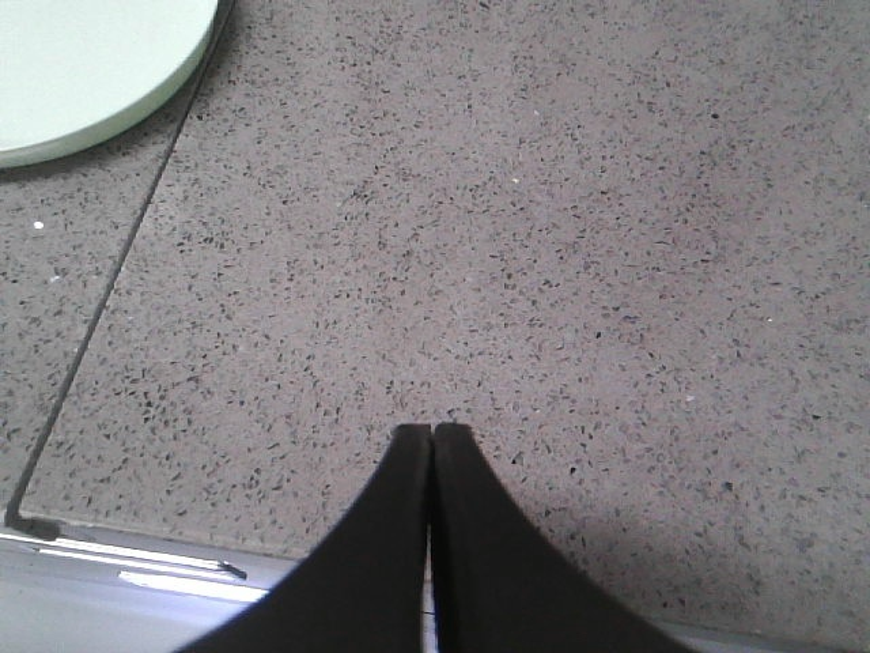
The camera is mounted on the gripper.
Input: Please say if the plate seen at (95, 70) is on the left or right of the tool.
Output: Left
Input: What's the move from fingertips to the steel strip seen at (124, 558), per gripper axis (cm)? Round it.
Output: Left: 10 cm; down: 8 cm; forward: 8 cm
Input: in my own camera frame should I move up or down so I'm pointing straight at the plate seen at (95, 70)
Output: Up
